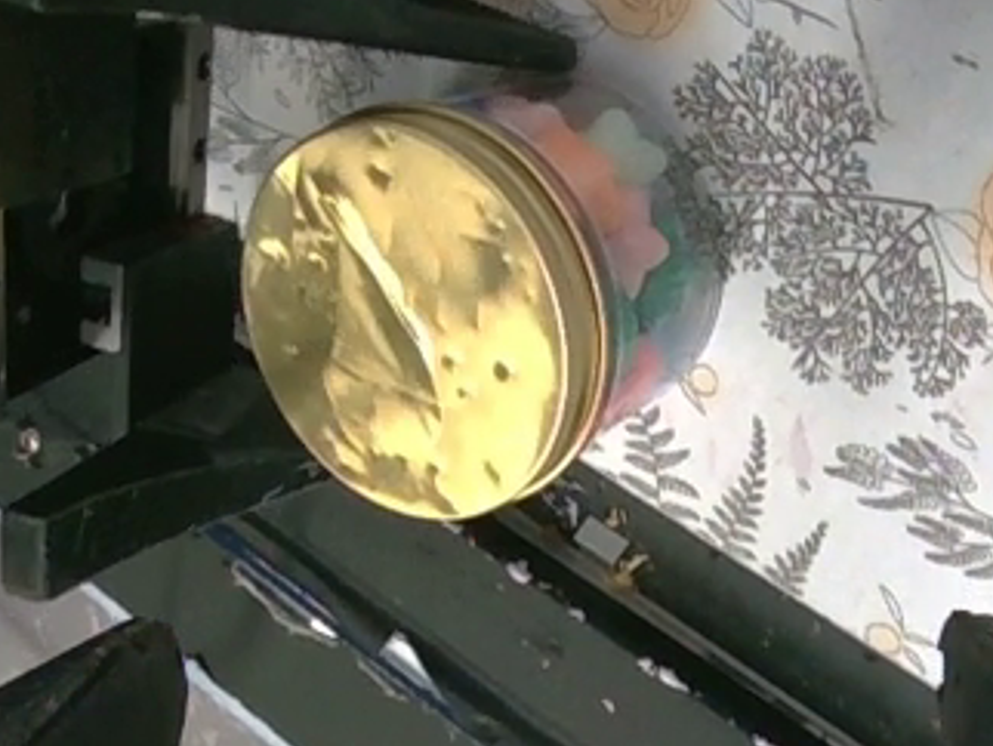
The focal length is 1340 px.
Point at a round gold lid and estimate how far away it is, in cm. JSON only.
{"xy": [420, 282], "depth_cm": 25.8}
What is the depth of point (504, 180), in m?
0.243
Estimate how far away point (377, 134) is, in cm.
25.2
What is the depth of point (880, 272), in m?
0.277
